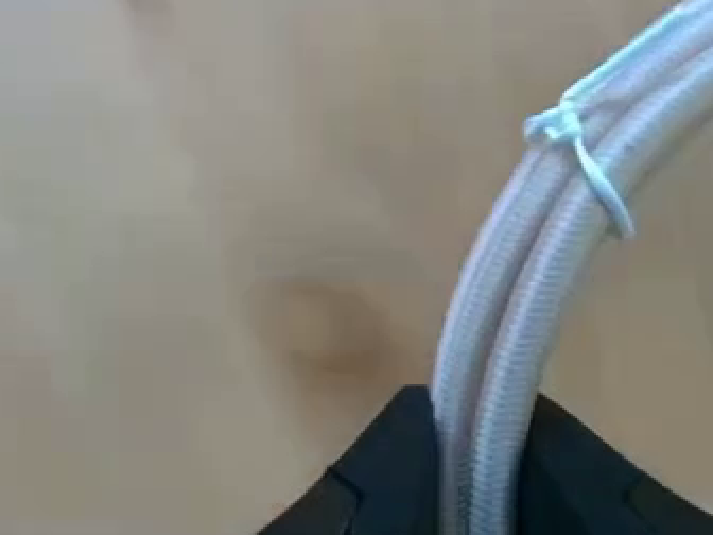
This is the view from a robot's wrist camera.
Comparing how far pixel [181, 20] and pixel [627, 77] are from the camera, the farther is pixel [181, 20].
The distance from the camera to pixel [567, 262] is 8.2cm.
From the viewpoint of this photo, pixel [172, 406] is 14.6cm away.
